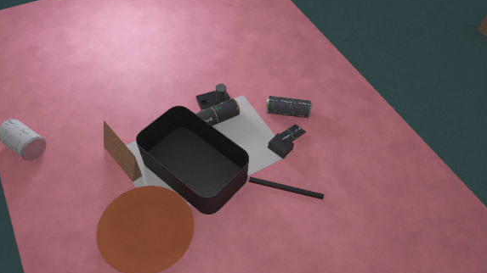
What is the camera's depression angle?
54°
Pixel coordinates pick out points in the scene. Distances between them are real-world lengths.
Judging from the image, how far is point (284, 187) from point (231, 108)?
11 inches
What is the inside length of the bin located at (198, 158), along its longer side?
11 inches
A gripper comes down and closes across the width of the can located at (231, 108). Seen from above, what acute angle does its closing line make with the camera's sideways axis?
57°
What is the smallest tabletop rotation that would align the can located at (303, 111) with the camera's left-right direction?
7°
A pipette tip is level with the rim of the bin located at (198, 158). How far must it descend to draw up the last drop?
4 inches
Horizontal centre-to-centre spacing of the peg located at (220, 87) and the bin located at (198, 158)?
10 inches
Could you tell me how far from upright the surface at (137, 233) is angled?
90°
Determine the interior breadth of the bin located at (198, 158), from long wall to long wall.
7 inches
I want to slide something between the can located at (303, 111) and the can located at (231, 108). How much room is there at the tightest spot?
3 inches
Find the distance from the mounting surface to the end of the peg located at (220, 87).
2 inches
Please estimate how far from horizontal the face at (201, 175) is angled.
0°
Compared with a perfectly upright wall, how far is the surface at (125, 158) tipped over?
17°
